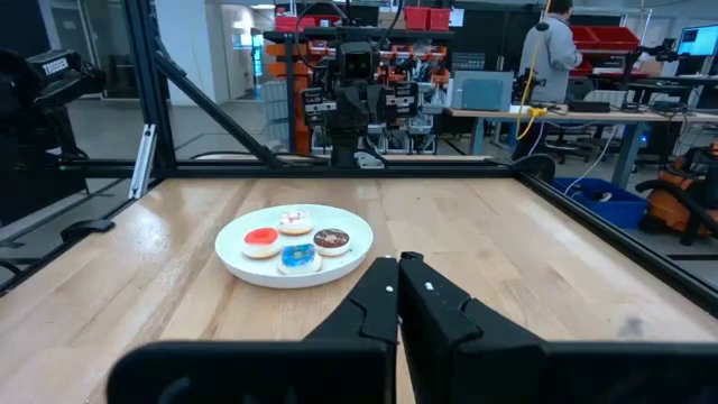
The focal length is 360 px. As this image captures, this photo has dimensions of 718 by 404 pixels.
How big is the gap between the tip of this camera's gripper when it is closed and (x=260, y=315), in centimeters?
26.4

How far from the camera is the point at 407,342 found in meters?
0.090

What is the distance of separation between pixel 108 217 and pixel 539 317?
0.574 meters

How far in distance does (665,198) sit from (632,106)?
72.9cm

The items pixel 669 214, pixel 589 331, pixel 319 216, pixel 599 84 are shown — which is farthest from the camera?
pixel 599 84

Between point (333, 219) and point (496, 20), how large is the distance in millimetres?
3821

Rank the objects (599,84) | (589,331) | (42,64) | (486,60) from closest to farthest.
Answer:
(589,331), (42,64), (599,84), (486,60)

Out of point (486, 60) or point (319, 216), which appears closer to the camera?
point (319, 216)

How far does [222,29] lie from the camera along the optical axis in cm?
435.8

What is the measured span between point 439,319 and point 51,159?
857 millimetres

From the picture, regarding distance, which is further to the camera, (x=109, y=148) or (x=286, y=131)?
(x=109, y=148)

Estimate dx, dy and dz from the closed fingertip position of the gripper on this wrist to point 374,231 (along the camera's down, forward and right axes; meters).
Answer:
(0.021, 0.396, 0.008)

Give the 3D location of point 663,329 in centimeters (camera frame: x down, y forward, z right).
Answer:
(11.7, 33.4, 28.2)

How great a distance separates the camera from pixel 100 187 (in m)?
2.639

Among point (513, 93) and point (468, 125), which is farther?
point (468, 125)

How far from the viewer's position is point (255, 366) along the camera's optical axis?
35 mm

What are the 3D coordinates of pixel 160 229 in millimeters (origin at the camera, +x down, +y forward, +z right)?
(36, 491, -272)

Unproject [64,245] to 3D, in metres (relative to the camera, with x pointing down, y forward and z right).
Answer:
(0.052, 0.448, -0.369)

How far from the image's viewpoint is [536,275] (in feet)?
1.361

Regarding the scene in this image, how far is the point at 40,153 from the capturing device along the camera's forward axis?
66.2 centimetres

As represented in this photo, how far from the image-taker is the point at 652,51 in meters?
2.605

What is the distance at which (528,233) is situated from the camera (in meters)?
0.516

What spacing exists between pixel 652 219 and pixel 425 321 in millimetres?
2917

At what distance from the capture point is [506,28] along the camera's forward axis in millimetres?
3605

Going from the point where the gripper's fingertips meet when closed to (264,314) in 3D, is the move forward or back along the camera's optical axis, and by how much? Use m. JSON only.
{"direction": "forward", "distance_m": 0.229}

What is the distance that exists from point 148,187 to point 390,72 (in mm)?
1738

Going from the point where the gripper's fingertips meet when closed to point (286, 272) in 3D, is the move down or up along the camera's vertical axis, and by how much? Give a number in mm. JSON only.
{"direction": "down", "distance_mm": 55}
